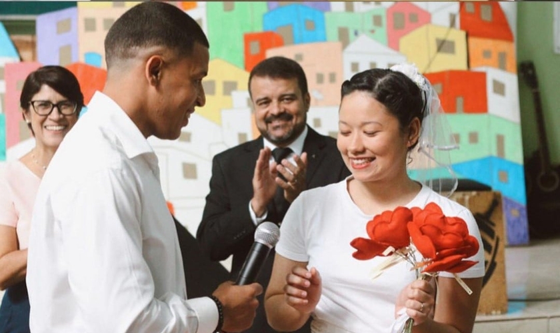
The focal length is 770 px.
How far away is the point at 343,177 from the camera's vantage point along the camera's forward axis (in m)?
2.94

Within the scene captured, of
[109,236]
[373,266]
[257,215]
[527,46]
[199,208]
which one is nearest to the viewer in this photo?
[109,236]

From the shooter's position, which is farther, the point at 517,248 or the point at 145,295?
the point at 517,248

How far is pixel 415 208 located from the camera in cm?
171

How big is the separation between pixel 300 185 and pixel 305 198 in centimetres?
53

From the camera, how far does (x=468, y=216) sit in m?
2.00

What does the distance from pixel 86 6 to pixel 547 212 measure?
3984mm

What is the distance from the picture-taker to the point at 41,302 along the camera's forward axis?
59.6 inches

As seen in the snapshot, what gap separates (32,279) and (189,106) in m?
0.47

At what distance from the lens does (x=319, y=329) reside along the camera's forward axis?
2088 millimetres

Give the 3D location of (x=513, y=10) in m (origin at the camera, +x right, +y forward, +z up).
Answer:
(1.92, 6.37, 1.28)

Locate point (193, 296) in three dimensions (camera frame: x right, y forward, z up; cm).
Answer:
(-38, 342, -57)

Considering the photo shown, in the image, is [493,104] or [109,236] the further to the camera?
[493,104]

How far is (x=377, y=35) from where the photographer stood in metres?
5.94

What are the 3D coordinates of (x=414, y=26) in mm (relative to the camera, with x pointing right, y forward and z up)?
(1047, 6031, 1089)

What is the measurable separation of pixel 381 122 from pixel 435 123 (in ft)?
0.70

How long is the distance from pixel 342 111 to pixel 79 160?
87 centimetres

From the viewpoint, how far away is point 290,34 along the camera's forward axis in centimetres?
575

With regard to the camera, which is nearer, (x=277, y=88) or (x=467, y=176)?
(x=277, y=88)

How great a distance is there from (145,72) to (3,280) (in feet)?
4.04

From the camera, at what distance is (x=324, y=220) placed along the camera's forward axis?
2135mm

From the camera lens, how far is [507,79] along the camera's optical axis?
20.4 ft

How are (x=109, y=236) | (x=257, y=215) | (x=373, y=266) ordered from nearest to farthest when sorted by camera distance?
(x=109, y=236), (x=373, y=266), (x=257, y=215)
